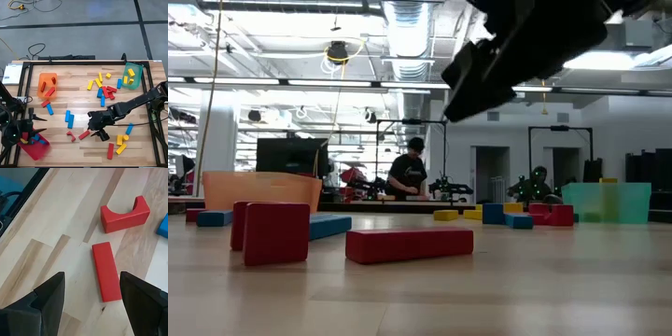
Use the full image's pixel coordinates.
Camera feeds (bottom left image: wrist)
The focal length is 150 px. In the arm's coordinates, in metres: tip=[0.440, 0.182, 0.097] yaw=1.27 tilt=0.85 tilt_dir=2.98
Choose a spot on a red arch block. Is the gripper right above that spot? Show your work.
Red arch block: pixel (125, 214)
Where the gripper would land: (97, 300)
Error right in the image ≈ 0.043 m
Error up in the image ≈ 0.103 m
Image right, in the arm's axes = (cos(yaw), sin(yaw)) = (cos(1.27), sin(1.27)) = (0.296, 0.955)
Image up, in the arm's axes = (-sin(yaw), cos(yaw)) = (-0.955, 0.296)
Move = error right × image right + error up × image up = 0.043 × (0.296, 0.955) + 0.103 × (-0.955, 0.296) = (-0.086, 0.072) m
New position = tip + move = (0.440, 0.182) + (-0.086, 0.072) = (0.354, 0.254) m
Length of the move = √((-0.086)² + 0.072²) = 0.112 m
Lined up (within 0.02 m)? 0.112 ≥ 0.02, so no
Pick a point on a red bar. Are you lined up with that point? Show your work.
Red bar: pixel (106, 277)
Where the gripper would land: (97, 300)
Error right in the image ≈ 0.013 m
Error up in the image ≈ 0.025 m
Image right, in the arm's axes = (cos(yaw), sin(yaw)) = (cos(1.27), sin(1.27)) = (0.296, 0.955)
Image up, in the arm's axes = (-sin(yaw), cos(yaw)) = (-0.955, 0.296)
Move = error right × image right + error up × image up = 0.013 × (0.296, 0.955) + 0.025 × (-0.955, 0.296) = (-0.020, 0.020) m
New position = tip + move = (0.440, 0.182) + (-0.020, 0.020) = (0.420, 0.202) m
Length of the move = √((-0.020)² + 0.020²) = 0.028 m
Lined up (within 0.02 m)? 0.028 ≥ 0.02, so no
